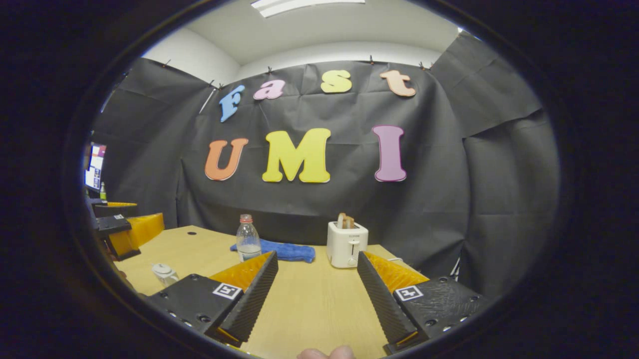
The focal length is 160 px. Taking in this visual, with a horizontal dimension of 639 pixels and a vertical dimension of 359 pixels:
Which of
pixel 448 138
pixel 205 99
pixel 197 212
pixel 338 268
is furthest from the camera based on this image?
pixel 205 99

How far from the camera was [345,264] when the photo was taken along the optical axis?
458mm

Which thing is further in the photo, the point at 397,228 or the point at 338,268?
the point at 397,228

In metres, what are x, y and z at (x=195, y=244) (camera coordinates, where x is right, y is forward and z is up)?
(-0.558, 0.498, -0.307)

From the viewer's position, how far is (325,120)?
0.776 m

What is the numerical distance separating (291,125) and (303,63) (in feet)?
2.692

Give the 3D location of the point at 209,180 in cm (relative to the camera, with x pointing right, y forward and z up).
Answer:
(-68.5, 81.4, 1.9)

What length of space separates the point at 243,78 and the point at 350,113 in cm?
119.5

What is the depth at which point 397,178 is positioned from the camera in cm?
63.7

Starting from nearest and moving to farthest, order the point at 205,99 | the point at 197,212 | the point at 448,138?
1. the point at 448,138
2. the point at 197,212
3. the point at 205,99

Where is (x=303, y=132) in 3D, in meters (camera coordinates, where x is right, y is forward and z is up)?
(-0.091, 0.778, 0.297)

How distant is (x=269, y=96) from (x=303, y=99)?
273 mm

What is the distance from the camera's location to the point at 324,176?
2.332ft

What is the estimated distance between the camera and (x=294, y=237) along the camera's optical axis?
2.335 ft

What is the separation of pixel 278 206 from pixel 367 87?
0.917 metres

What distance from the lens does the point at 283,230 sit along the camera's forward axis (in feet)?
2.341

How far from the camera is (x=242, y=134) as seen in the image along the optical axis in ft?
2.798

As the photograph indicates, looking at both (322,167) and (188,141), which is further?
(188,141)

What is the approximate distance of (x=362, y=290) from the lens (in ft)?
1.048

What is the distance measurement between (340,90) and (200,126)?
44.05 inches

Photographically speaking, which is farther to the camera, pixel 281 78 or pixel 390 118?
pixel 281 78

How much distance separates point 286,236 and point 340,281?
1.323ft

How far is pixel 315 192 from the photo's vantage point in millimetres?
707
